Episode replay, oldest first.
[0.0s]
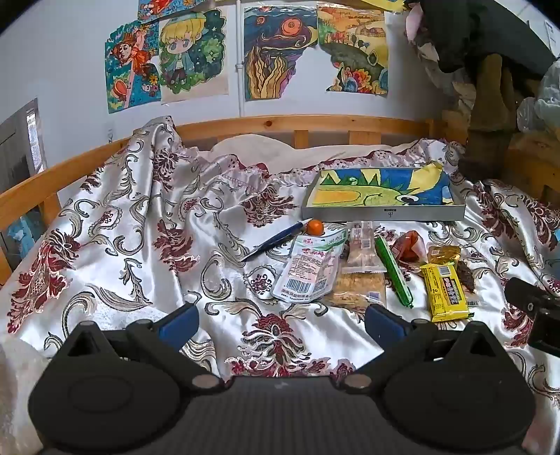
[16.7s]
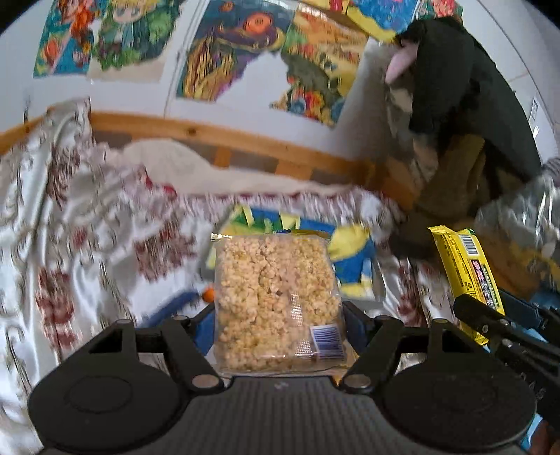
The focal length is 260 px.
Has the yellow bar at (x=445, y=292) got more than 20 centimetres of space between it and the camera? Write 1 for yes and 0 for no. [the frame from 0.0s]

1

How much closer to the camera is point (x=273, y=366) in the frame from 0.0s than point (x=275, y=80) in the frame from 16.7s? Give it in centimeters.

44.9 centimetres.

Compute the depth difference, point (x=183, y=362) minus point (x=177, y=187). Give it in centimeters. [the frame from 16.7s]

-57.0 centimetres.

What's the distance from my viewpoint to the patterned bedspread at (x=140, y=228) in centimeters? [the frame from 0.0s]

40.0 centimetres.

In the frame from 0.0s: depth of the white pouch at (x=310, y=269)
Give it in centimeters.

38.3 centimetres.

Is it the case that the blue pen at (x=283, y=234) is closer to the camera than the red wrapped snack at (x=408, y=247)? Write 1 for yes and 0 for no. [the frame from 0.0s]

0

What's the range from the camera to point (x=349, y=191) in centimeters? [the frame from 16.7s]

77.1 centimetres.

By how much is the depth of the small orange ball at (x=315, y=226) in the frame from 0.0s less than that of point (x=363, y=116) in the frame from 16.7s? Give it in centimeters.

30.5 centimetres.

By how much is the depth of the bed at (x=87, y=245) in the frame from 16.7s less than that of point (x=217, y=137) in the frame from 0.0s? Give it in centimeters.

46.7 centimetres.

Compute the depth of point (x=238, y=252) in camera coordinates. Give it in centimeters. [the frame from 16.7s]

15.6 centimetres.

